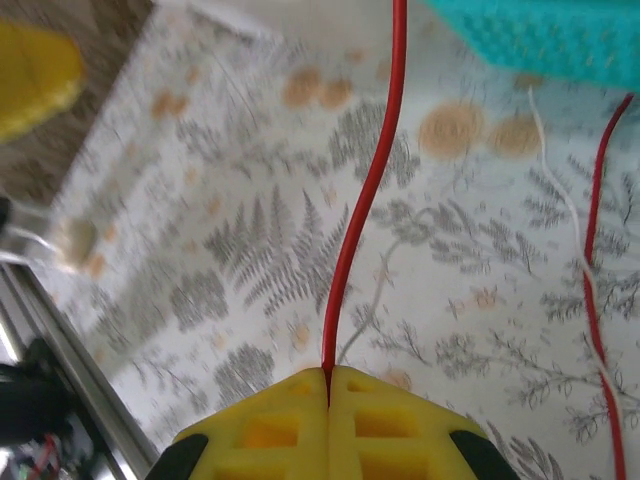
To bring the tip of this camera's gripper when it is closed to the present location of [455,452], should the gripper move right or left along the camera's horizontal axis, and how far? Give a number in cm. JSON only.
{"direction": "right", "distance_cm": 1.9}

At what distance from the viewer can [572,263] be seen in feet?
0.64

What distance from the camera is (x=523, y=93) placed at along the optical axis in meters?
0.23

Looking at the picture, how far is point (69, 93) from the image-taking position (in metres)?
0.17

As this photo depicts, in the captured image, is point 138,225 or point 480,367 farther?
point 138,225

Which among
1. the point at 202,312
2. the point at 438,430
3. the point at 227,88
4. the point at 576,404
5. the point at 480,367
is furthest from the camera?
the point at 227,88

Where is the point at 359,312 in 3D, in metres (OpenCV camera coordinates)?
(0.023, 0.046, 0.248)

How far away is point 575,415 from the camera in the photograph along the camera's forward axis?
0.18m

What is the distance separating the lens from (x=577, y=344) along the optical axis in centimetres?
18.3

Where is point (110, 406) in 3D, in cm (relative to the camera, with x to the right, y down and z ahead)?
(-19.5, 15.3, 35.4)

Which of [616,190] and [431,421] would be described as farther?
[616,190]

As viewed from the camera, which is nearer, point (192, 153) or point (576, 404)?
point (576, 404)

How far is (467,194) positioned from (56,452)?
0.44 m

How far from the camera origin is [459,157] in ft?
0.79

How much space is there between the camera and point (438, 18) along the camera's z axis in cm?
28.1

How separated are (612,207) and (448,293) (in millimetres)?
91

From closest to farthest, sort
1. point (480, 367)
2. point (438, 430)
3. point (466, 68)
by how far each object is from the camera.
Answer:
point (438, 430) → point (480, 367) → point (466, 68)

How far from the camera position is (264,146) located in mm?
343

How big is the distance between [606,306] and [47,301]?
1.843ft

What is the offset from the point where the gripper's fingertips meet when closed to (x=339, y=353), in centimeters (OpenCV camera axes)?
(0.9, 3.7, 15.4)

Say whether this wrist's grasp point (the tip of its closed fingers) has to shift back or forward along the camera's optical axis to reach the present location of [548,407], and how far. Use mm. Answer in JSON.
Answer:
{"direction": "forward", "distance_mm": 89}

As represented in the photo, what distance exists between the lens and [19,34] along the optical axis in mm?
156

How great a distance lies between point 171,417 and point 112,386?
92 mm

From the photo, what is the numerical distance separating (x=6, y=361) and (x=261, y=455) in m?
0.60

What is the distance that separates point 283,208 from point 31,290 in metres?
0.42

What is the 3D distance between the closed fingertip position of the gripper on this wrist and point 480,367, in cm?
13.9

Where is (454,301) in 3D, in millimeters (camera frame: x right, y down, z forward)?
(74, 35, 219)
